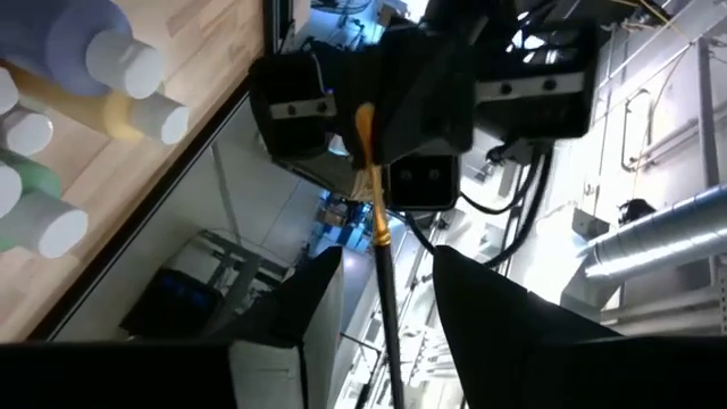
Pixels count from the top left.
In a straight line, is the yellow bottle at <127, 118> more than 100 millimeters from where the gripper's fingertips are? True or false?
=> True
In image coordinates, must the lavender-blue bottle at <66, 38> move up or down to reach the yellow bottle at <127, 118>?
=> Down
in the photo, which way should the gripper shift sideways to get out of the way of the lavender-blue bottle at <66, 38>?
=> Right
